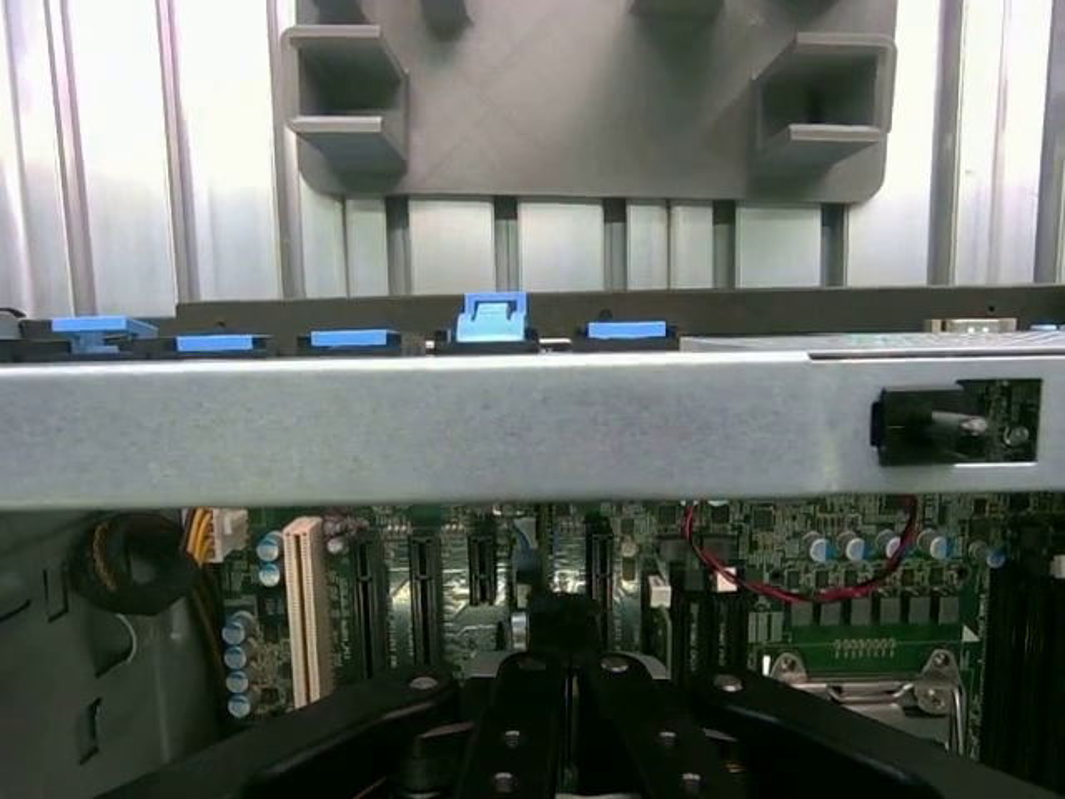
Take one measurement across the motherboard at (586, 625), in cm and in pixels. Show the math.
Physical size ≈ 27.2 cm
Opposite edges: (225, 625), (985, 625)
Apparent size = 985 - 225 = 760 px
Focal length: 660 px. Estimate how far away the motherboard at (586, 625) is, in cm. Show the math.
Depth = focal length × physical size / apparent size = 660 × 27.2 / 760 = 23.6 cm
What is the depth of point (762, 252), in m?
0.24
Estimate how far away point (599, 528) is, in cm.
23.1
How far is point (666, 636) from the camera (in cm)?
22.7
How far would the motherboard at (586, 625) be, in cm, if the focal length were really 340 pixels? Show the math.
Depth = focal length × physical size / apparent size = 340 × 27.2 / 760 = 12.2 cm
